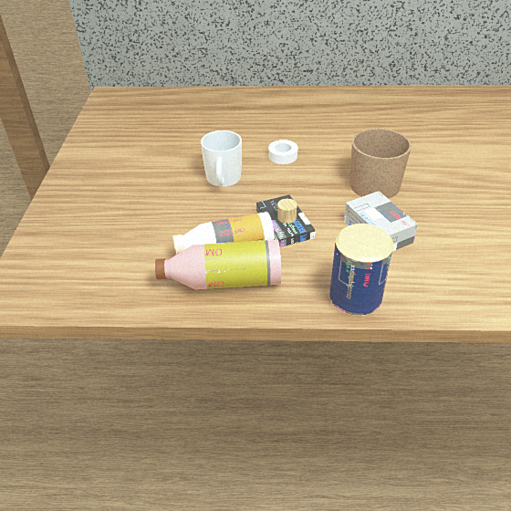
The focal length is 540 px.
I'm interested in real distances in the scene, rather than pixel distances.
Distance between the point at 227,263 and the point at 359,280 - 18.0 cm
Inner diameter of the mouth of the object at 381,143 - 9.2 cm
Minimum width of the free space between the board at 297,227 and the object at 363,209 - 6.2 cm
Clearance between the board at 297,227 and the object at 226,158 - 7.4 cm
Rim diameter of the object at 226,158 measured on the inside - 6.7 cm
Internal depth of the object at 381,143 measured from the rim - 8.4 cm
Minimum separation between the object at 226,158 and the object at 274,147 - 6.9 cm
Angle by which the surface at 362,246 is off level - 0°
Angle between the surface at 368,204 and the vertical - 90°
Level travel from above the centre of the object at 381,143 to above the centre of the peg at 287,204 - 19.7 cm
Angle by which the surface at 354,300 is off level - 90°
